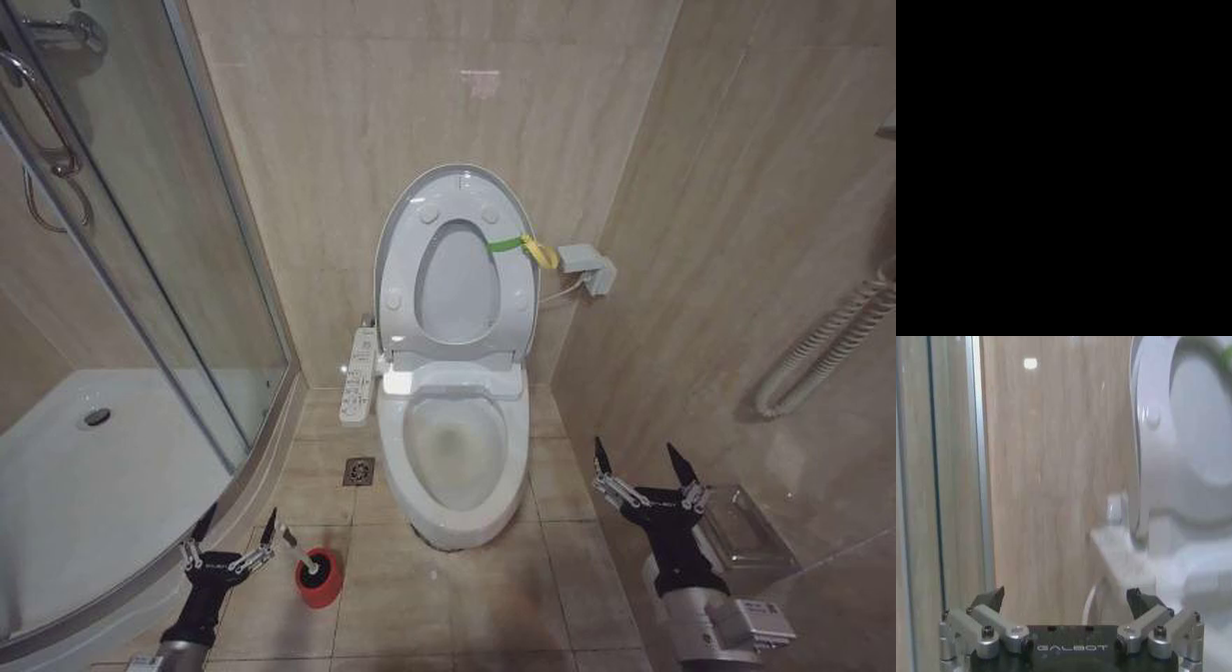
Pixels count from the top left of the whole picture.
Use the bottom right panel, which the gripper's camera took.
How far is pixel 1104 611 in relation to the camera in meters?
0.721

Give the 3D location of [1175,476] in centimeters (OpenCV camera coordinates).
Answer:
(25.0, -4.8, 58.5)

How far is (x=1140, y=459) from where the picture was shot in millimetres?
587

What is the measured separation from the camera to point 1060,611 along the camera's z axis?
0.928 metres

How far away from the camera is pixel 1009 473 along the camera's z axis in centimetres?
89.8

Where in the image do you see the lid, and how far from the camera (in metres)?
[1212, 410], 0.685 metres

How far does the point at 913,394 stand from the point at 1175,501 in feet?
1.776

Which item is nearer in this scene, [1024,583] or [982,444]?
[982,444]

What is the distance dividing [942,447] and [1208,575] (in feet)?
1.923

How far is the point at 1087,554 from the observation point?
3.055 feet

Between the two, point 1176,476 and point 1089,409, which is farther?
point 1089,409

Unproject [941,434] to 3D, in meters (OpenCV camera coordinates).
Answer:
(-0.204, -0.087, 0.421)

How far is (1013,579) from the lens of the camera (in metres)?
0.904

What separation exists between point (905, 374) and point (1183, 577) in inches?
23.71

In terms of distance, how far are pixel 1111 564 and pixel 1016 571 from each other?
48.3 centimetres

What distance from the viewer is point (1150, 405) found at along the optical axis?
23.62 inches

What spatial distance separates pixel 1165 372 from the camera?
25.05 inches

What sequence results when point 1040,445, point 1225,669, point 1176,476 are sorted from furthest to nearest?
point 1040,445 > point 1176,476 > point 1225,669
